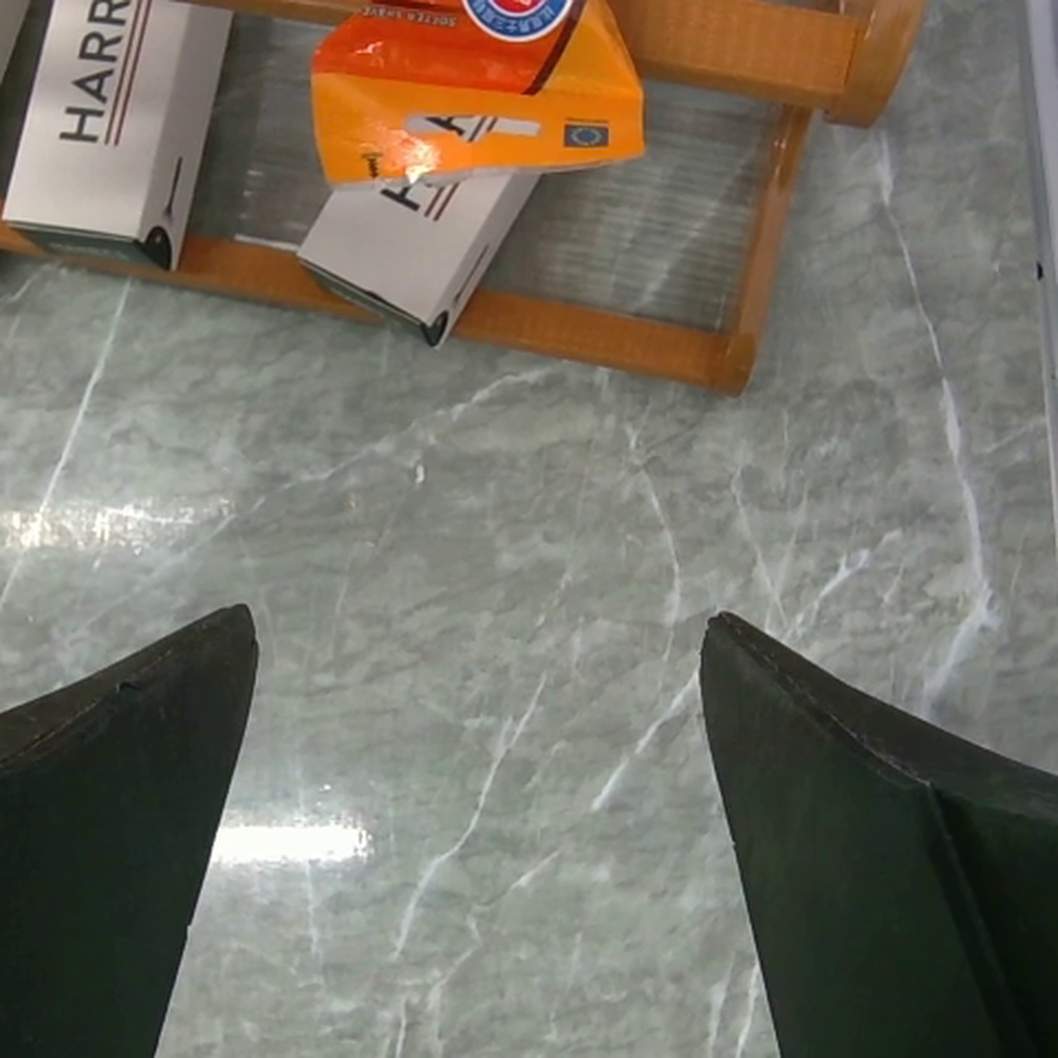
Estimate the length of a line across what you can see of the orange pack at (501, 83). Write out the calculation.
Real size ≈ 7.1 cm
Edges: (313, 96), (636, 74)
Apparent size = √((636 - 313)² + (96 - 74)²) = 324 px
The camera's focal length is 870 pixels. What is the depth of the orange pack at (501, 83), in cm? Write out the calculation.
Distance = focal length × real size / apparent size = 870 × 7.1 / 324 = 19.1 cm
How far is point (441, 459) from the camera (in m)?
0.371
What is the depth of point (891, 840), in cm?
7.4
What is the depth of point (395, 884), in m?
0.359
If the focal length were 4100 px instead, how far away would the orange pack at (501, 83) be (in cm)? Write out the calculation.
Distance = focal length × real size / apparent size = 4100 × 7.1 / 324 = 89.8 cm
